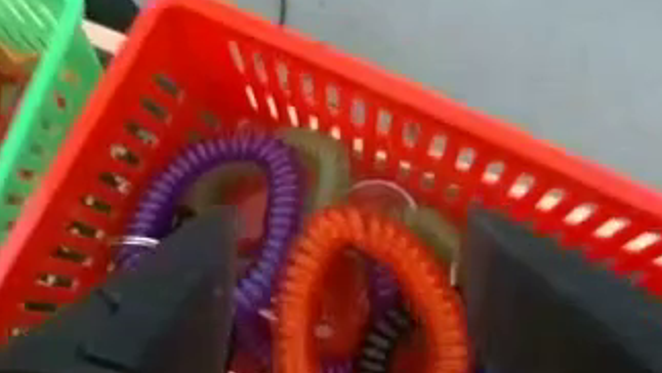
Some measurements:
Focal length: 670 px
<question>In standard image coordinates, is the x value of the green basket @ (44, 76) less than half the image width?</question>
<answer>Yes</answer>
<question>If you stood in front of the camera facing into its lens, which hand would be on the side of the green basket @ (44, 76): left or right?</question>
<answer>Right</answer>
